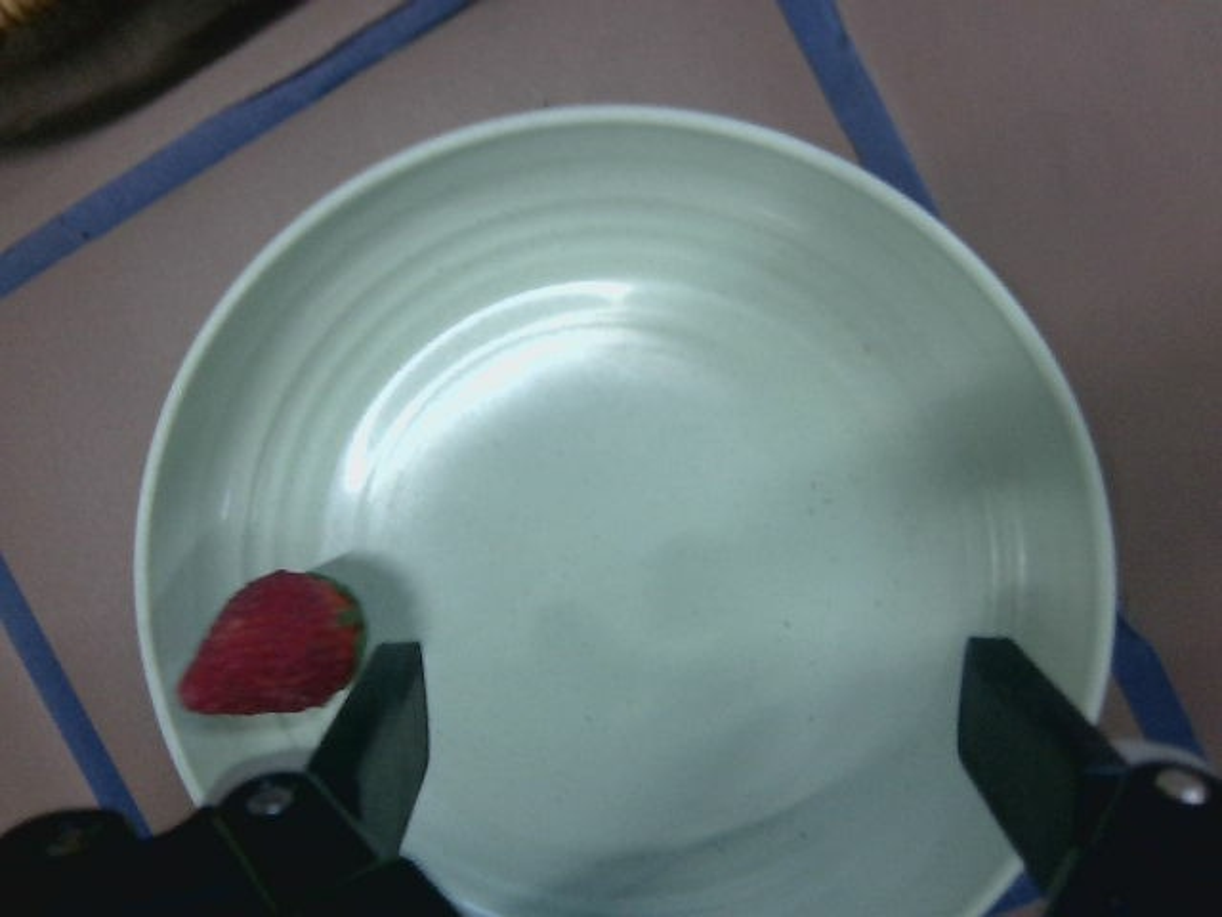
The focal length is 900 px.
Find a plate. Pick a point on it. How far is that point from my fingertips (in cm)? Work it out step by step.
Where the fingertips would meet: at (690, 671), depth ≈ 15.9 cm
Plate: at (631, 287), depth ≈ 19.0 cm
Forward = object depth − fingertip depth = 19.0 − 15.9 = 3.1 cm
Right of the fingertips ≈ -1.0 cm
Down from the fingertips ≈ -7.4 cm
Straight-line distance = √(forward² + right² + down²) = √(3.1² + (-1.0)² + (-7.4)²) = 8.1 cm
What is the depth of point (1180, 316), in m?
0.18
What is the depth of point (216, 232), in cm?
20.9
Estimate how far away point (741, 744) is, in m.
0.20
